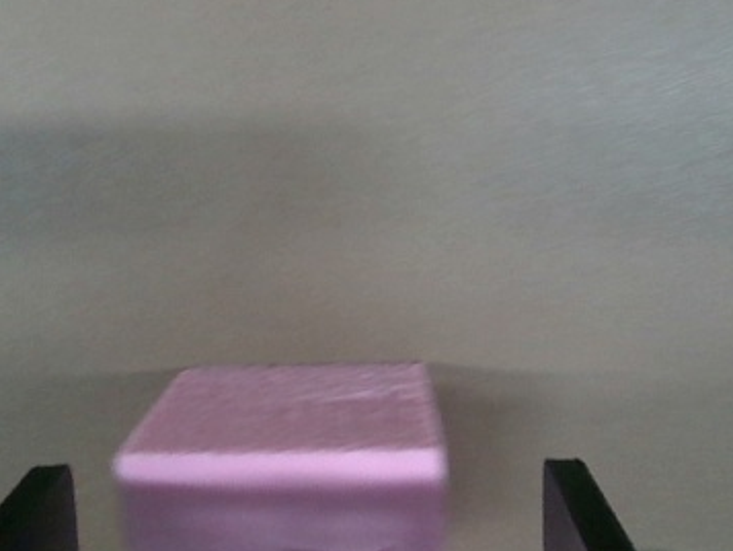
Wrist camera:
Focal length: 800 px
Robot, is the small matte pink foam cube at pixel <282, 486> under 0.5 in from your finger tips?
no
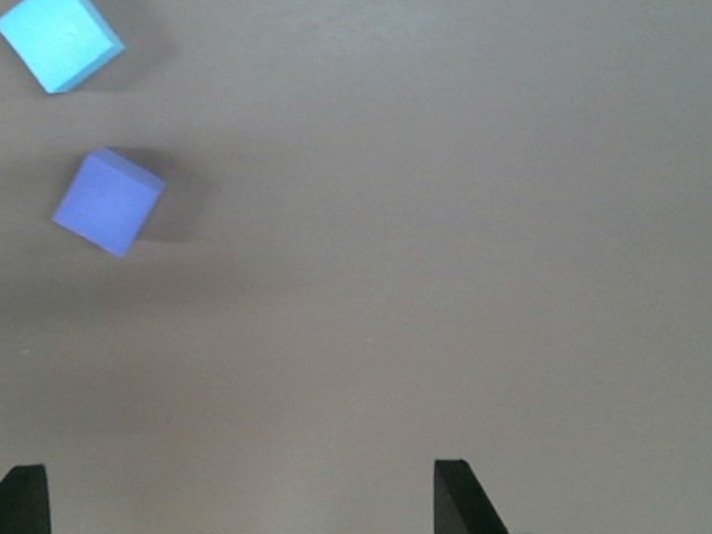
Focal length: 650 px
Robot, is the block at pixel <63, 37> under 12 in from your finger tips?
no
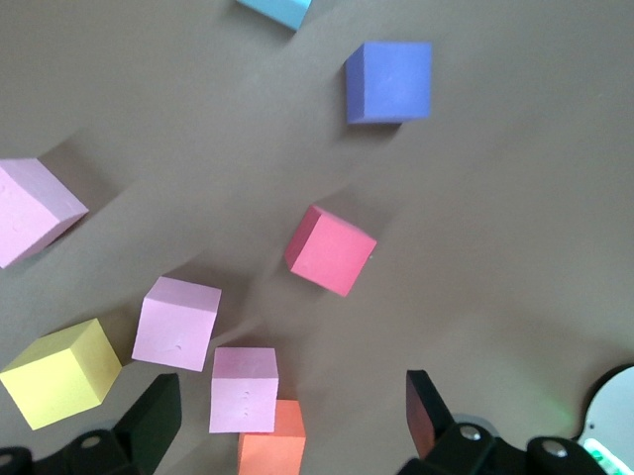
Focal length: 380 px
Robot, is the pink block at pixel <329, 249> under 20 in from your finger tips?
yes
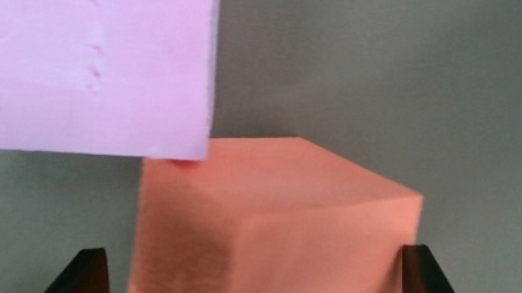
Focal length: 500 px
Robot, is the orange block at pixel <266, 274> under 4 in from your finger tips?
yes
